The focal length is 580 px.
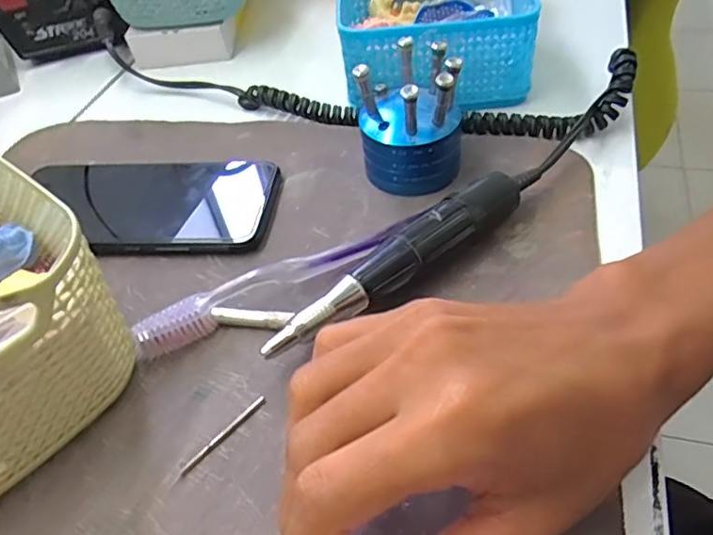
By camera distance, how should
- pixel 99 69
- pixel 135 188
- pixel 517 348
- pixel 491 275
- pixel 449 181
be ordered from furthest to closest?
pixel 99 69 → pixel 135 188 → pixel 449 181 → pixel 491 275 → pixel 517 348

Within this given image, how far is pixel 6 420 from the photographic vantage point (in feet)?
0.716

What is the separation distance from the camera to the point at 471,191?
29.5 cm

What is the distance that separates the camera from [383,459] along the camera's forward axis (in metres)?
0.151

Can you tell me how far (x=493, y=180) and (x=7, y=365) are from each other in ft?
0.747

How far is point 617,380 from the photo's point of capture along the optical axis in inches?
6.89

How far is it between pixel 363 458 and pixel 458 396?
1.19 inches

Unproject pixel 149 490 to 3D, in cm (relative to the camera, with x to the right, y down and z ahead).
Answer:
(-8.2, 8.8, 23.6)

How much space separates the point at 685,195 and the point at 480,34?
1461mm

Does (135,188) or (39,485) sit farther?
(135,188)

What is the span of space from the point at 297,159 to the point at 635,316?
0.791 feet

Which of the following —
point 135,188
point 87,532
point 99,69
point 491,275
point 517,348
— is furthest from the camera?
point 99,69

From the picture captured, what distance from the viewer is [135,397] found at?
26.7cm

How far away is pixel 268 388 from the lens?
0.263 meters

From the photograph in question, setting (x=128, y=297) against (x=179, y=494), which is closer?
(x=179, y=494)

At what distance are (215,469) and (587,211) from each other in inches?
9.04

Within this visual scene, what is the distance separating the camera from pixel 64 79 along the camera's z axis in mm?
508

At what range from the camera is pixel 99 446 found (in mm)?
253

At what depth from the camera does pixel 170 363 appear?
0.909ft

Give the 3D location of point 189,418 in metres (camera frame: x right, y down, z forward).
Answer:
(-0.072, 0.066, 0.257)

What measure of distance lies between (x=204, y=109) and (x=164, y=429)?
0.274 m

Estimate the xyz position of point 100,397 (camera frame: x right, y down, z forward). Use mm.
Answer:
(-107, 55, 251)
